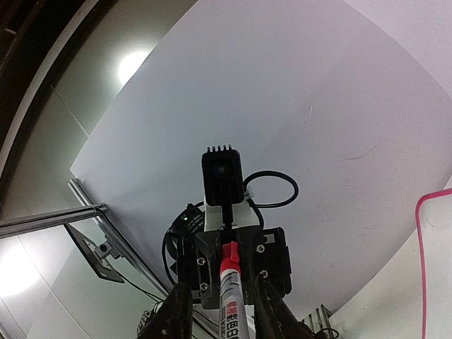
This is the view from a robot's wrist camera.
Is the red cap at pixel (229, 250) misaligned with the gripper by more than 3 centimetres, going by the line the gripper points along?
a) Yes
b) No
b)
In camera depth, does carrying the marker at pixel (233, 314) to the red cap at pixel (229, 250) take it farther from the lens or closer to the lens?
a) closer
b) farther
b)
